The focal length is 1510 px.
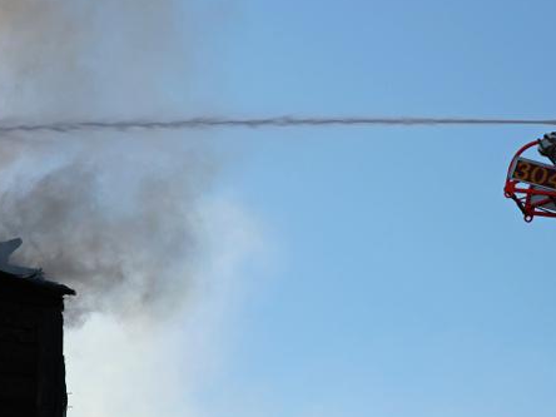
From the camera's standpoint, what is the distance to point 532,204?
756 inches

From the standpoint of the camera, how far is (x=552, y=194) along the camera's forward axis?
18946 millimetres

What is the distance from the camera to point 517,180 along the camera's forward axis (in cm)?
1911

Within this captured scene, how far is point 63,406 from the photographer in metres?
21.2

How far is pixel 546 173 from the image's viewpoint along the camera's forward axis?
18986mm
